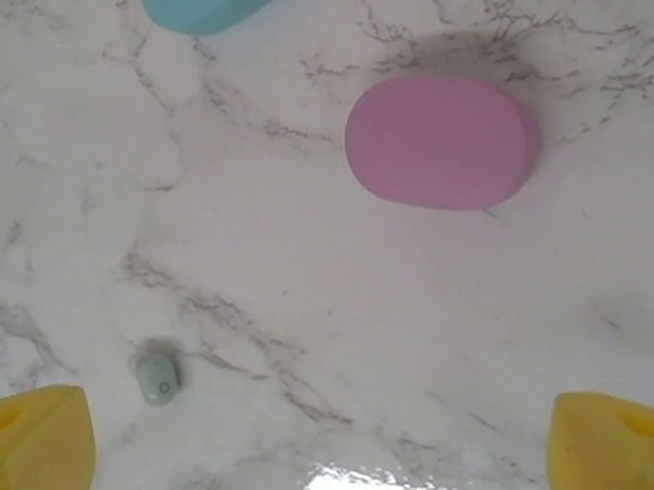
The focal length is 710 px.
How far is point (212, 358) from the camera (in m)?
0.292
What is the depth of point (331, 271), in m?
0.262
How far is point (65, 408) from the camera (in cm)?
8.4
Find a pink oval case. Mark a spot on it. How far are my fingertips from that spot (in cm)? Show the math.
Where the fingertips would meet: at (326, 412), depth ~ 9.4 cm
Pink oval case: at (450, 144), depth ~ 21.1 cm
Ahead = object depth - fingertip depth = 21.1 - 9.4 = 11.7 cm
Right of the fingertips ~ 3.8 cm
Down from the fingertips ~ -3.6 cm
Distance = sqrt(ahead**2 + right**2 + down**2) = sqrt(11.7**2 + 3.8**2 + (-3.6)**2) = 12.8 cm
